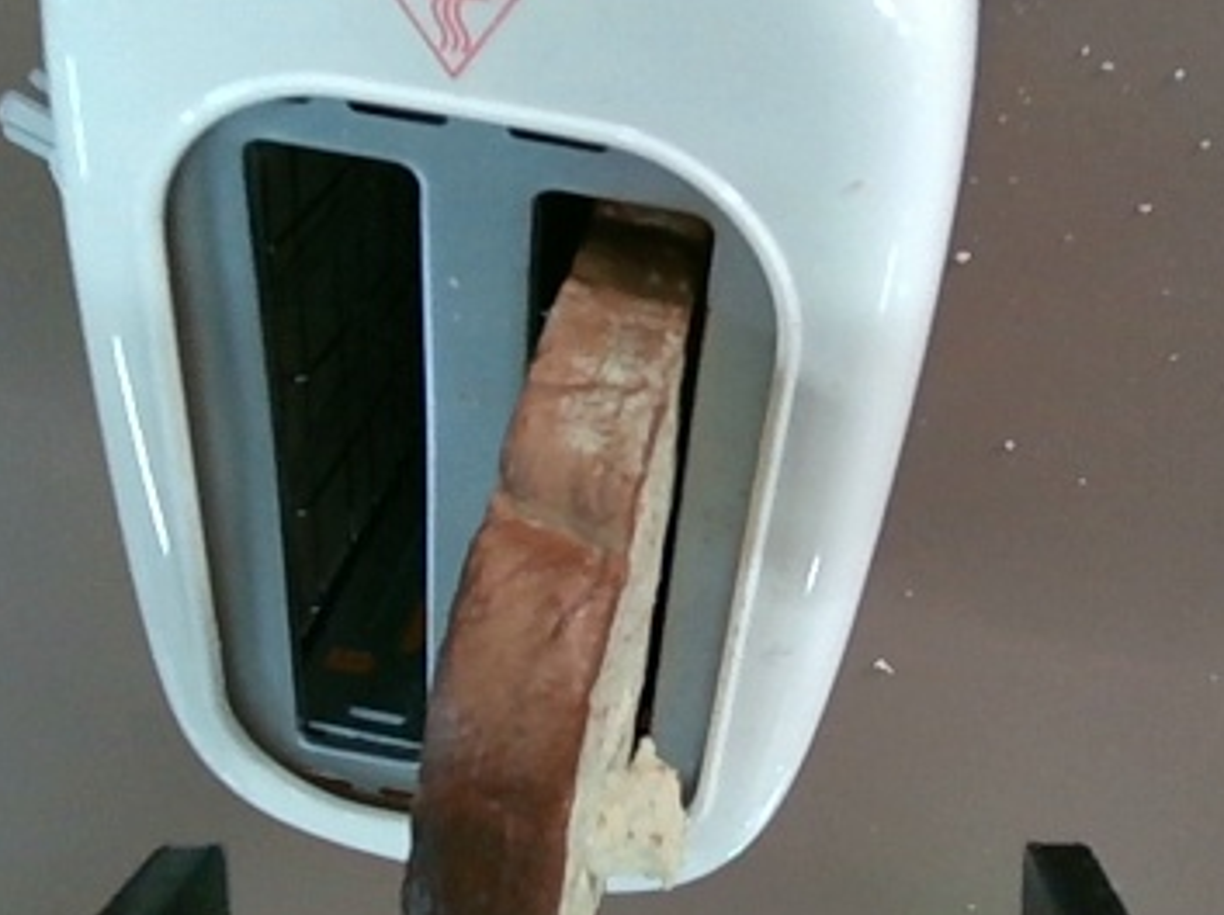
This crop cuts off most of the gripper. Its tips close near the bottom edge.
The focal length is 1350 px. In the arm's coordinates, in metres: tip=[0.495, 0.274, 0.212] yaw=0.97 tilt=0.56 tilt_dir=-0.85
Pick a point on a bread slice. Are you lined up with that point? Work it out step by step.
Bread slice: at (539, 802)
Where the gripper would land: (703, 547)
Gap right in the image ≈ -0.008 m
Gap up in the image ≈ 0.021 m, after correcting for the viewing angle (in raw pixels, the point is below the landing spot)
Image right, in the arm's axes = (cos(yaw), sin(yaw)) = (cos(0.97), sin(0.97)) = (0.565, 0.825)
Image up, in the arm's axes = (-sin(yaw), cos(yaw)) = (-0.825, 0.565)
Move = gap right × image right + gap up × image up = -0.008 × (0.565, 0.825) + 0.021 × (-0.825, 0.565) = (-0.022, 0.005) m
Goal = tip + move = (0.495, 0.274) + (-0.022, 0.005) = (0.473, 0.279) m
Distance to move = √((-0.022)² + 0.005²) = 0.023 m
Lined up (within 0.02 m)? 0.023 ≥ 0.02, so no
